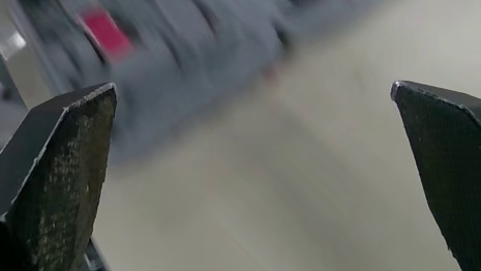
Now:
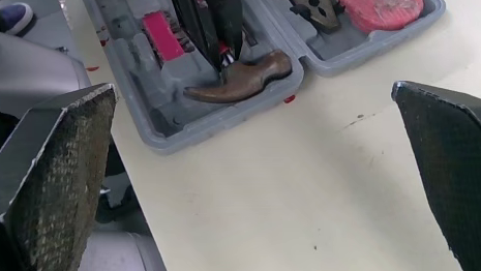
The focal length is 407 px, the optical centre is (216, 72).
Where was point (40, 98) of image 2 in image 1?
out of view
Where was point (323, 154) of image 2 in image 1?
[325, 134]
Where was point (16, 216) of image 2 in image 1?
on the gripper
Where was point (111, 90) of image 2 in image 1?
on the gripper
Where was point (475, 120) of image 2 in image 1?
on the gripper
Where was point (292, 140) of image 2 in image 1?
[282, 124]
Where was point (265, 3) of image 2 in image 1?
out of view
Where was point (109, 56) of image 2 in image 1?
[44, 71]
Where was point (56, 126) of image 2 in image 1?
on the gripper
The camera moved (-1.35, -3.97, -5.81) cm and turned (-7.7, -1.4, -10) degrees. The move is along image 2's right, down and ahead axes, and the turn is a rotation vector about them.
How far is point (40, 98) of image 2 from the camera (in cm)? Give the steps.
Match in image 1: out of view, so can't triangulate
Depth by eye ≈ 44.8 cm
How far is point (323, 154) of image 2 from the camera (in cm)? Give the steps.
Match in image 1: (325, 134)
Lens distortion: small
With the camera's turn undone = (325, 134) rotated by (7.7, 1.4, 10) degrees = (326, 98)
Parallax in y = 98 - 154 = -56 px
Pixels from centre = 98 - 72 = 26 px
Depth = (focal length × move down - pixels from centre × move ahead) / parallax = (407 × (-3.97) - 26 × (-5.81)) / (-56) = (-1615.79 - (-151.06)) / (-56) = -1464.73 / (-56) = 26.2 cm
